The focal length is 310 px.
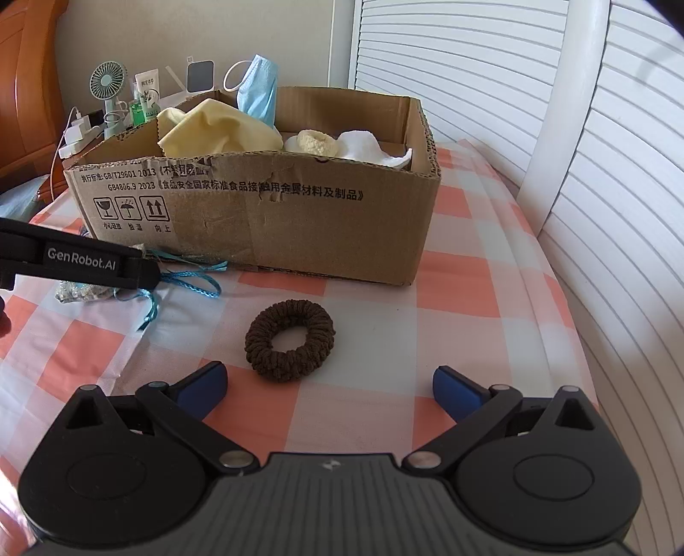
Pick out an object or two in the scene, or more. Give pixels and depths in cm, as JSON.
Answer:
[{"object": "pink-and-white checked tablecloth", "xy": [462, 300], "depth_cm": 19.1}, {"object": "brown corrugated cardboard box", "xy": [299, 223], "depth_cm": 16.9}, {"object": "dark brown hair scrunchie", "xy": [290, 339], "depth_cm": 16.7}]

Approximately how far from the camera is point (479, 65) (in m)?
0.343

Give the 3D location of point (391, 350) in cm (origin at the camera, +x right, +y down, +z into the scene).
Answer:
(3.2, 3.0, 16.5)

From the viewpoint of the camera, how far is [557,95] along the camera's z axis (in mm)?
212

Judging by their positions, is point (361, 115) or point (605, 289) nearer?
point (605, 289)

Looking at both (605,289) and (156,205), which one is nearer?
(156,205)

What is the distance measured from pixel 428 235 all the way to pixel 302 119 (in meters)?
0.231

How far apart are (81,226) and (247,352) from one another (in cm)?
24.8

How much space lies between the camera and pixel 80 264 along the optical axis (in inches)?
3.90

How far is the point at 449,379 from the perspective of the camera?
117mm

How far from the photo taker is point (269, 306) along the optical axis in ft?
0.608

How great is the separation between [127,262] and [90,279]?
0.024m

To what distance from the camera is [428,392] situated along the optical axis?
14.8cm

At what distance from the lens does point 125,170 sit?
154 mm

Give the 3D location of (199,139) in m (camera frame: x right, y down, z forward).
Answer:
(-0.105, -0.123, 0.218)

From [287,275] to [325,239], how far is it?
1.65 inches

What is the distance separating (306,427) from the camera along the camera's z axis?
136mm

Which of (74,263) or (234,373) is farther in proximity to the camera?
(234,373)
